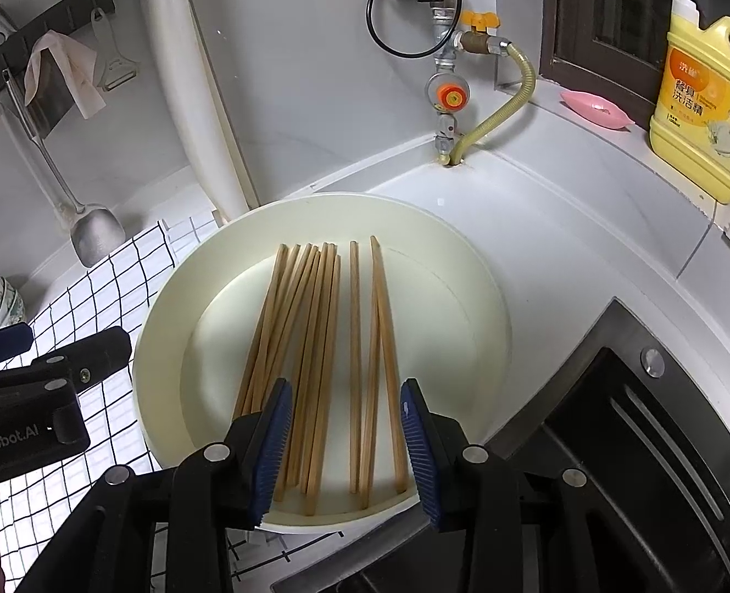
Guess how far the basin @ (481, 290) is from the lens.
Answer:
Its depth is about 25.8 cm.
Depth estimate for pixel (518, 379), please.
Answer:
27.6 cm from the camera.
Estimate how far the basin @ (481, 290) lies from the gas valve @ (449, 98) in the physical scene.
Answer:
About 24.9 cm apart.
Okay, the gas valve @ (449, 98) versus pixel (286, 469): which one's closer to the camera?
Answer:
Looks like pixel (286, 469).
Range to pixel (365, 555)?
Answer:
Approximately 19.6 cm.
